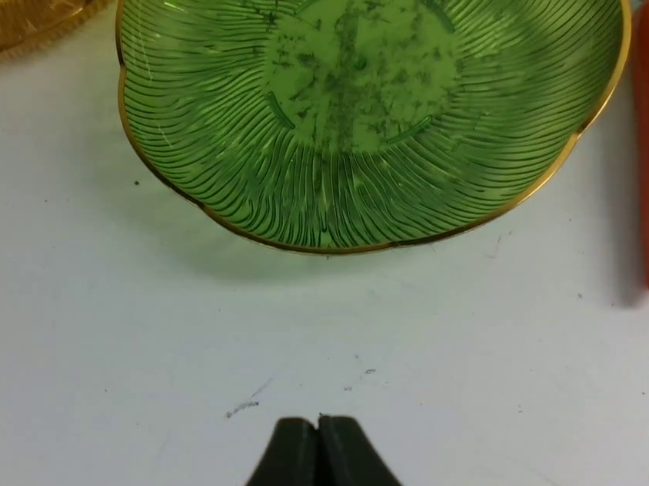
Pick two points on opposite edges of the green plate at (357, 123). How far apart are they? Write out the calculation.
True span ≈ 21.4 cm
Opposite edges: (124, 126), (587, 126)
Span in the image = 587 − 124 = 463 px
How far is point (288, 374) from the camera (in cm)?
33.5
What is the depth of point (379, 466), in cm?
9.7
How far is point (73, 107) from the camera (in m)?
0.41
